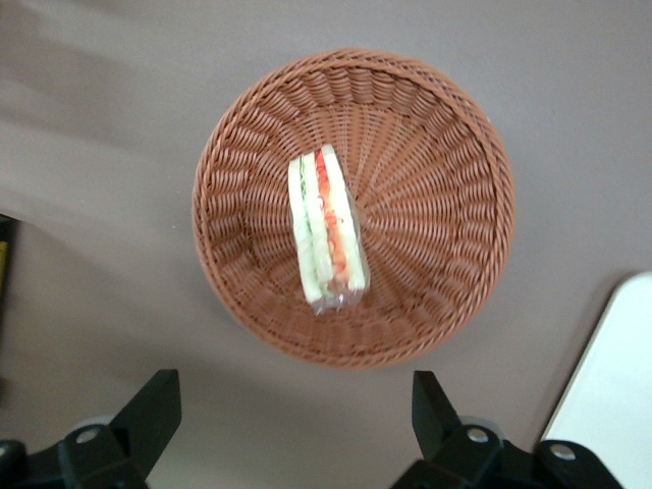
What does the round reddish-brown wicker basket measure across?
28.8cm

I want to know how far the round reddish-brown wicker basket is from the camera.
38.6cm

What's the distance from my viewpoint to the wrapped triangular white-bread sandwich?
31.9cm

